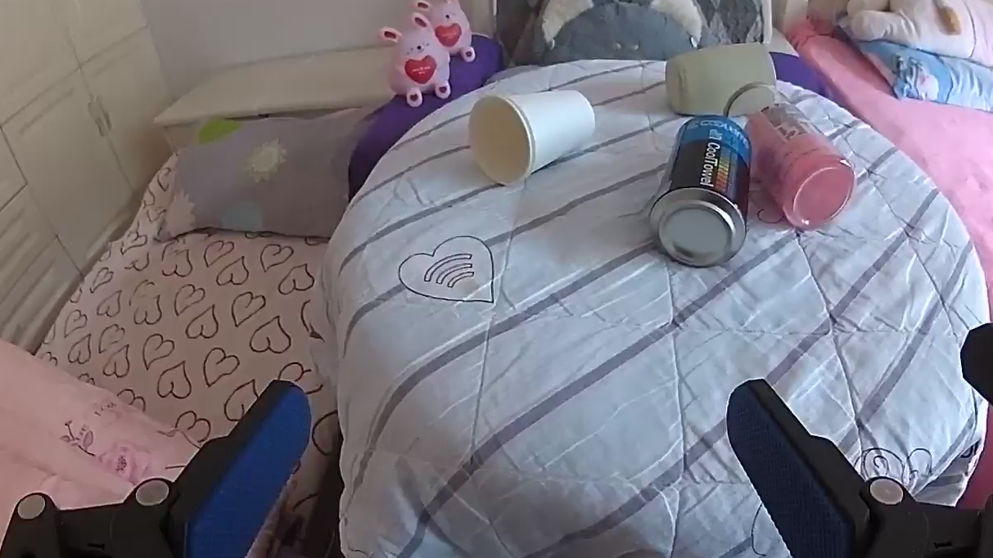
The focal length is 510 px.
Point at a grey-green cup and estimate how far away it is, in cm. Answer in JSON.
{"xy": [719, 78], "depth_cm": 45.2}
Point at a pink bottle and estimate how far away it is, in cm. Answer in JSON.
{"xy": [801, 168], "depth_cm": 31.7}
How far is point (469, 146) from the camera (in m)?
0.46
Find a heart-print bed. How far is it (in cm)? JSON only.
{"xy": [182, 307], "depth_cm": 92.5}
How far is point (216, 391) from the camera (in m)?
0.76
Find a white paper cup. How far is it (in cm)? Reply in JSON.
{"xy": [531, 135], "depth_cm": 37.2}
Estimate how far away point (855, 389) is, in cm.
23.4
